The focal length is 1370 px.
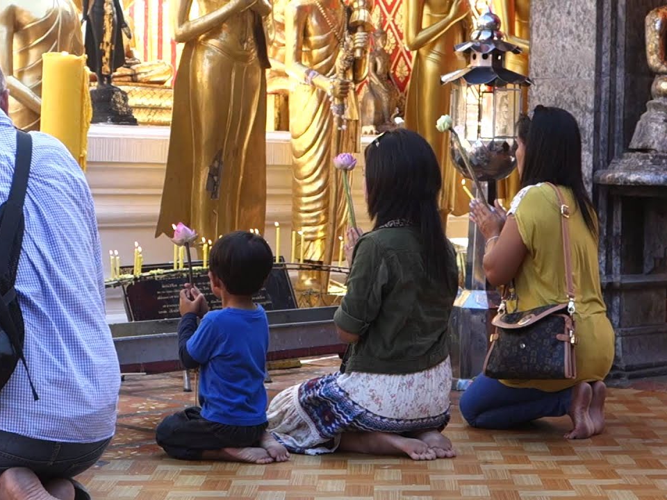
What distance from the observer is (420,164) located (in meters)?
4.50

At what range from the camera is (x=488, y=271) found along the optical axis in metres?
5.02

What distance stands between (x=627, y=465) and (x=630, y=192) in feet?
7.25

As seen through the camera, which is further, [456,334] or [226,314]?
[456,334]

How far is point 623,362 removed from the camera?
6.45 m

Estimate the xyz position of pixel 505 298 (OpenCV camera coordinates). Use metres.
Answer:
(0.64, 0.18, 5.08)

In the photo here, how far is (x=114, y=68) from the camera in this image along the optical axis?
913 centimetres

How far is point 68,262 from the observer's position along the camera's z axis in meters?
3.00

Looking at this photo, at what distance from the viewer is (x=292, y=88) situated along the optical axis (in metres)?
8.77

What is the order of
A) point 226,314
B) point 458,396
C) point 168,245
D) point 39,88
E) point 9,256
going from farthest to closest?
point 168,245, point 39,88, point 458,396, point 226,314, point 9,256

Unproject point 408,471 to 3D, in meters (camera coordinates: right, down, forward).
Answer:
(0.24, 0.71, 4.41)

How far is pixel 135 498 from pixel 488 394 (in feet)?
5.33

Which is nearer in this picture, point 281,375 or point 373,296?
point 373,296

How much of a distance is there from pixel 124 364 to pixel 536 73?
281cm

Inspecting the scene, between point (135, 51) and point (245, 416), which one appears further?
point (135, 51)

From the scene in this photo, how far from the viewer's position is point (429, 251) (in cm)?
454

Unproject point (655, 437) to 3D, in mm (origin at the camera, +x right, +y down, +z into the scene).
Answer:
(1199, 700, 5082)

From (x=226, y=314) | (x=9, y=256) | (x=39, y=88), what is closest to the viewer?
(x=9, y=256)

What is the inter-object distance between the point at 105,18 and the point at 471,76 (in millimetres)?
3579

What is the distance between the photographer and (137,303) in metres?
5.63

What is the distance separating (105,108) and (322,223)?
62.5 inches

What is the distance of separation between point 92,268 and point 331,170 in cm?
585

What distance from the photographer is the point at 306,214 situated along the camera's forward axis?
8.86m
